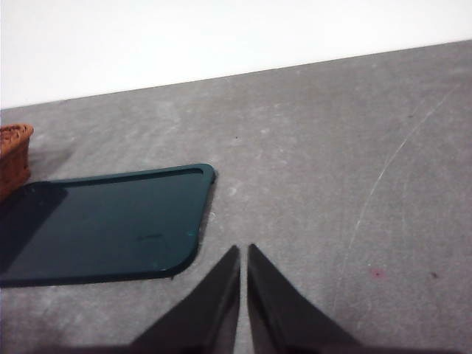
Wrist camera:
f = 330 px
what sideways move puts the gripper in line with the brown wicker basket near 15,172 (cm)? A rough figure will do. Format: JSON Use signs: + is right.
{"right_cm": -30}
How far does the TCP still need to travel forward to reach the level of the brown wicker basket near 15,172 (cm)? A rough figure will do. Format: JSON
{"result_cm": 31}
